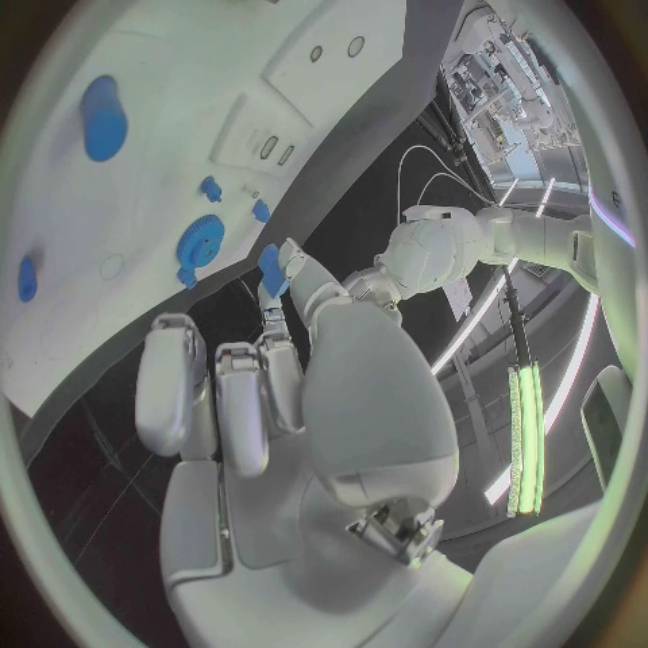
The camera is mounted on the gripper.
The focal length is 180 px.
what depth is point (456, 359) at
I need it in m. 2.197
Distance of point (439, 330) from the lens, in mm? 1006
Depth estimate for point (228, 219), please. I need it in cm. 20.2
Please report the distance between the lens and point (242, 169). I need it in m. 0.152
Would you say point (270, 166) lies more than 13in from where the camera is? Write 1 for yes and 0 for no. 0
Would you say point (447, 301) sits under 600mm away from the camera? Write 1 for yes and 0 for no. 0
